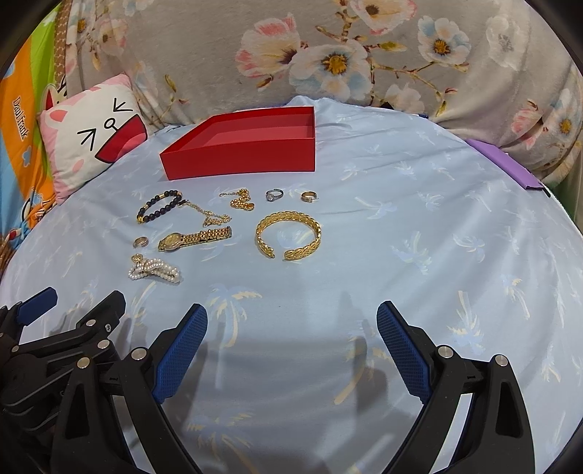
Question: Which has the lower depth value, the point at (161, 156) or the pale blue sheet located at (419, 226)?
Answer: The pale blue sheet located at (419, 226)

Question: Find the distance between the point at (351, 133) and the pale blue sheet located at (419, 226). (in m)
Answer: Around 0.292 m

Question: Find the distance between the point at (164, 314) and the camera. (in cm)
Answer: Around 15.0 cm

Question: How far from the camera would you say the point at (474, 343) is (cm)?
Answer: Around 11.3 cm

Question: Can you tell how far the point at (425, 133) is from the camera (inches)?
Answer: Around 16.4 in

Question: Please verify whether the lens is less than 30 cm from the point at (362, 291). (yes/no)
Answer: Yes

